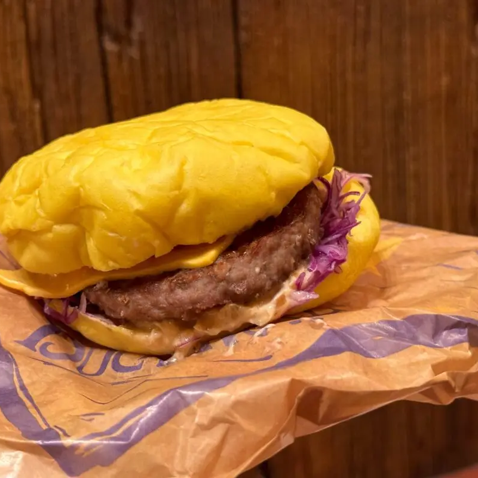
### How long is the cheeseburger, measured along its longest visible side?
Options: 65 mm | 182 mm | 109 mm | 39 mm
109 mm

